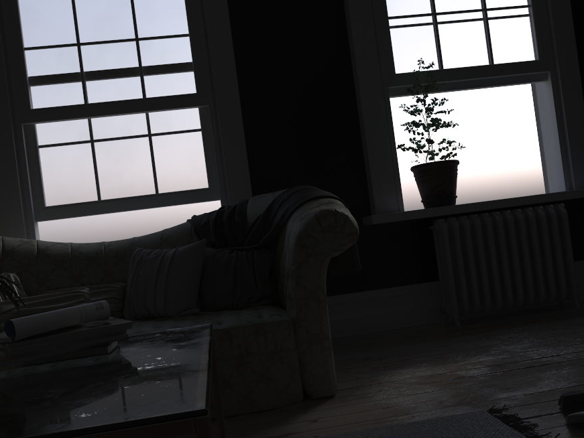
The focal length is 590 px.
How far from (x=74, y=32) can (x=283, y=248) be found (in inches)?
95.5

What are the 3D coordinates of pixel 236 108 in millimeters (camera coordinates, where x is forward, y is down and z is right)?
(4510, -832, -421)

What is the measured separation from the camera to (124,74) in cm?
447

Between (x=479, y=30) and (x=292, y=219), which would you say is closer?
(x=292, y=219)

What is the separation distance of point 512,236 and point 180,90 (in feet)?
8.97

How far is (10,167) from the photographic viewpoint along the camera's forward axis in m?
4.28

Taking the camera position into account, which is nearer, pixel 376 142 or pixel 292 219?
pixel 292 219

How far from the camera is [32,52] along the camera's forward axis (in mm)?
4396

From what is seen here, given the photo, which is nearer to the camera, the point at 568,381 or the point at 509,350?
the point at 568,381

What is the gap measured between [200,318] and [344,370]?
0.94 metres

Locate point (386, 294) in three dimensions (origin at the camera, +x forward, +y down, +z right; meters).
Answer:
(4.71, 0.60, 0.75)

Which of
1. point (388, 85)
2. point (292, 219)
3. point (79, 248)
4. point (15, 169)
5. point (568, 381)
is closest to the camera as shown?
point (568, 381)

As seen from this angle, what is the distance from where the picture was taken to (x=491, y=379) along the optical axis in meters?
2.93

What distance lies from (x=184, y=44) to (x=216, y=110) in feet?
1.83

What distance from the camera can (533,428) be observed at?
7.20 ft

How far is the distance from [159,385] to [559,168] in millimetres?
4540

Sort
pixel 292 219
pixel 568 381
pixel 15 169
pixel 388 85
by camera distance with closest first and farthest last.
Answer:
pixel 568 381 < pixel 292 219 < pixel 15 169 < pixel 388 85

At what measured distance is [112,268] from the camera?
3.80 m

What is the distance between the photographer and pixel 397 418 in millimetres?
2504

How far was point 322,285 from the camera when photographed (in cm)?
298

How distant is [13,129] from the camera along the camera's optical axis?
14.2ft

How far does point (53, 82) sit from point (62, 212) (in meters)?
0.97

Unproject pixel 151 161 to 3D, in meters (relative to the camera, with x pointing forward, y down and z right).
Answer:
(4.51, -0.43, -1.06)
